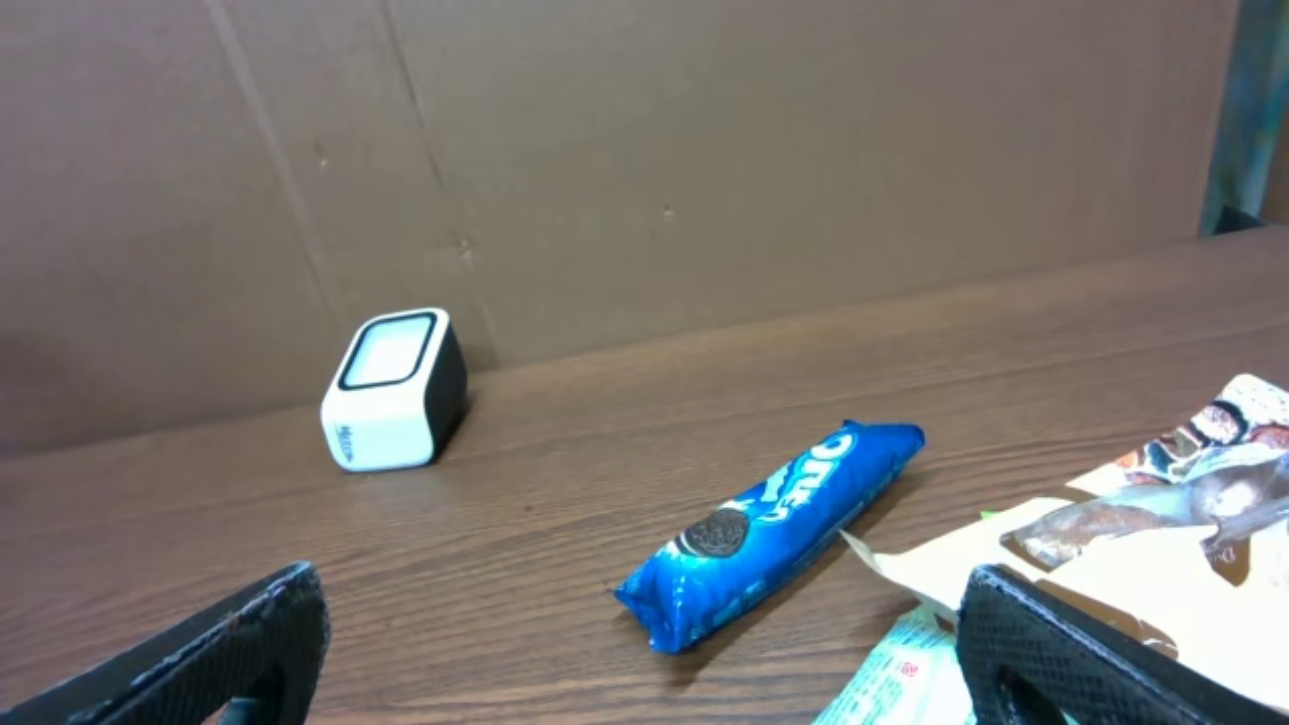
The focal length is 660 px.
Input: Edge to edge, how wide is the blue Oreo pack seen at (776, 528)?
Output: 51 mm
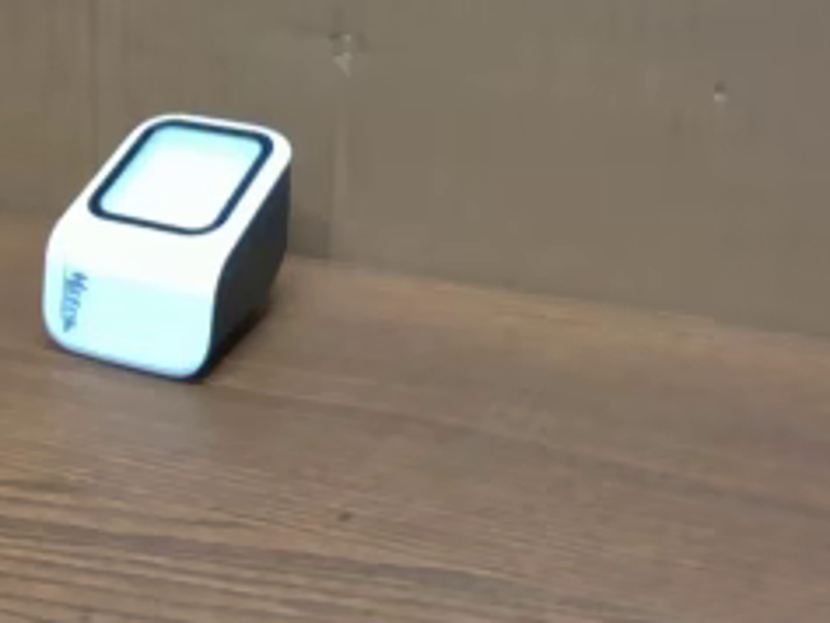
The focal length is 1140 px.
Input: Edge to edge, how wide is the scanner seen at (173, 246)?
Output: 114 mm
